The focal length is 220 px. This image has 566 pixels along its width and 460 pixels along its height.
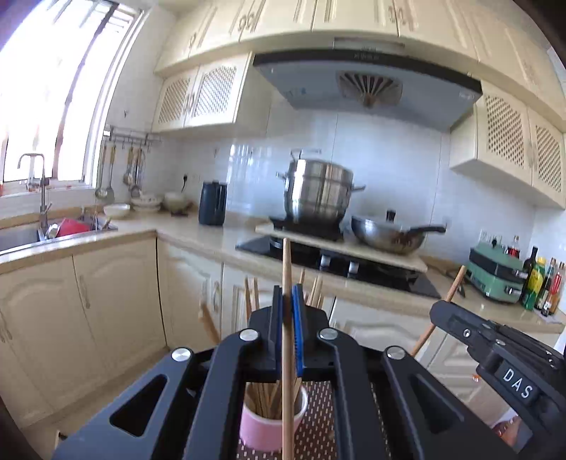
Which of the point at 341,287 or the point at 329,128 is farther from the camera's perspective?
the point at 329,128

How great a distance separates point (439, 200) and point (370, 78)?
0.711m

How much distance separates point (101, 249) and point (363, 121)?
1389mm

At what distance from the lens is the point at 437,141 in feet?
2.912

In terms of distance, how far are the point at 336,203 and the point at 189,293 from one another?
733 mm

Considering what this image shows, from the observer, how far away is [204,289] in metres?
0.830

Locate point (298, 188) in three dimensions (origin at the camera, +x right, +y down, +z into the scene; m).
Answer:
(0.050, -0.189, 0.829)

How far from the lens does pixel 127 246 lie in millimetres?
744

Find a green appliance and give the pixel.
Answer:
(495, 276)

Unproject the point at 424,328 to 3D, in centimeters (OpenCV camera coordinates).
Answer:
(43.5, 28.6, 53.5)

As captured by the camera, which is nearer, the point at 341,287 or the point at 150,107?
the point at 341,287

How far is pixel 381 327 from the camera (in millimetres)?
593

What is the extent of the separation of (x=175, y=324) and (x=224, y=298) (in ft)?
1.444

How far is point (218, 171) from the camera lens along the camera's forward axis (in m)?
1.414

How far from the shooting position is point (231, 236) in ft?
3.166

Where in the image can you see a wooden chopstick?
(286, 268)

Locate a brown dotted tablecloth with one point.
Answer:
(314, 425)

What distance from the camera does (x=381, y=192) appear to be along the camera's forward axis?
105.9 centimetres

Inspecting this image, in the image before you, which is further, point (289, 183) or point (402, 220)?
point (402, 220)

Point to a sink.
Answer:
[21,237]

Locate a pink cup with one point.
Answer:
(263,429)

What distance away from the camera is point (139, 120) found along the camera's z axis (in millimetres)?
1064
